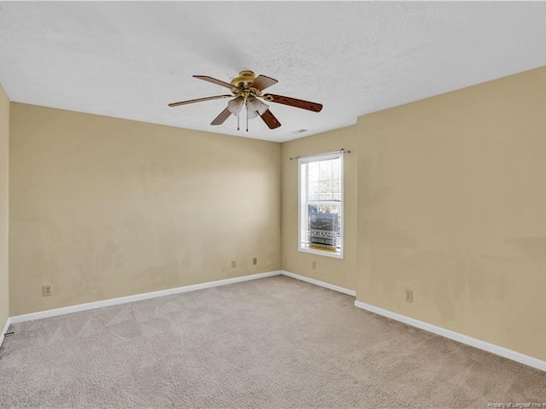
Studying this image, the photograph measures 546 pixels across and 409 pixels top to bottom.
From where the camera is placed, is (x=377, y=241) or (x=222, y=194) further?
(x=222, y=194)

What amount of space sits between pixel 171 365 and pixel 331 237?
319cm

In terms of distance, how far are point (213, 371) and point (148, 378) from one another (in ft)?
1.64

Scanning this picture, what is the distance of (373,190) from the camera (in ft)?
13.2

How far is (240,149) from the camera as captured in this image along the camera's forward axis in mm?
5588

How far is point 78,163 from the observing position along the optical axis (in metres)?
4.13

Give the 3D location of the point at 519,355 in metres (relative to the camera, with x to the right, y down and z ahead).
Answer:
(2.13, 1.30, 2.72)

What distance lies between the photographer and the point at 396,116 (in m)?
3.75

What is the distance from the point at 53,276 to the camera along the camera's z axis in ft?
13.1

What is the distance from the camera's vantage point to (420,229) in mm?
3510

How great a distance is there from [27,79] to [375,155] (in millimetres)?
3689

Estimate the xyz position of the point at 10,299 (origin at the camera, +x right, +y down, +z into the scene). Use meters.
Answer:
(-2.94, 1.06, 3.72)

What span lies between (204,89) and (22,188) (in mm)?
2448

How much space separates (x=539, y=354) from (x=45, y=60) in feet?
15.4

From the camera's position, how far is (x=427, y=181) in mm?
3450

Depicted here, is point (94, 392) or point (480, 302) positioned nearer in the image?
point (94, 392)

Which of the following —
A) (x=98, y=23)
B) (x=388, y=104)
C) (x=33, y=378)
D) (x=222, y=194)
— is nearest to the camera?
(x=98, y=23)

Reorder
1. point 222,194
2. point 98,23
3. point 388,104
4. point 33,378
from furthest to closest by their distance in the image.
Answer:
point 222,194
point 388,104
point 33,378
point 98,23

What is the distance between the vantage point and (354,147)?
4.71 m

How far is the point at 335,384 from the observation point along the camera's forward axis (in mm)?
2444

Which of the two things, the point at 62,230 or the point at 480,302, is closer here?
the point at 480,302

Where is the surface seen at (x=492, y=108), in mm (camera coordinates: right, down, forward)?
(2028, -882, 2920)

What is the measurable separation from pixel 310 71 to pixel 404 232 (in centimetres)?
209
